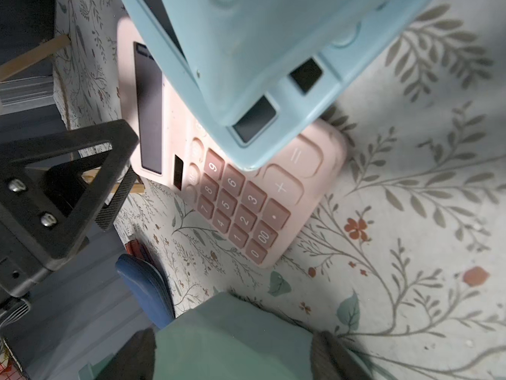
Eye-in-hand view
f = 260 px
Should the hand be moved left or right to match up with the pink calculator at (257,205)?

The answer is right.

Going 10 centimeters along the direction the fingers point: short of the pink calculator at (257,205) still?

no

